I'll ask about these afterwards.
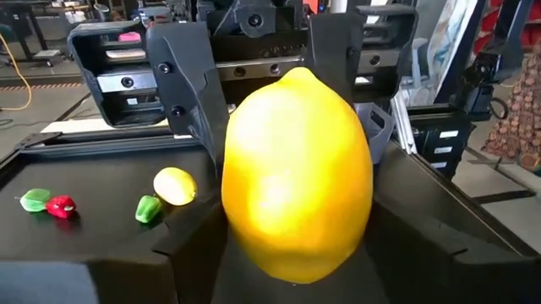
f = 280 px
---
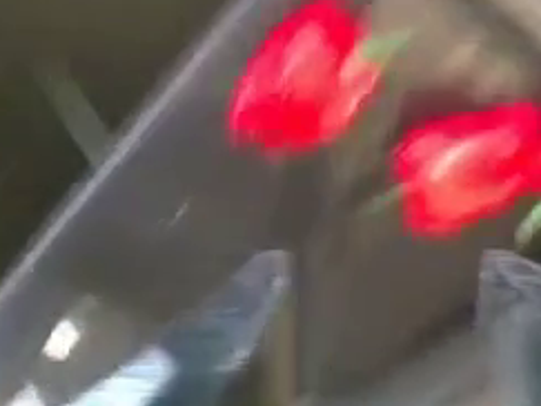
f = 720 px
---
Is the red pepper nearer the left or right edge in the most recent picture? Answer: right
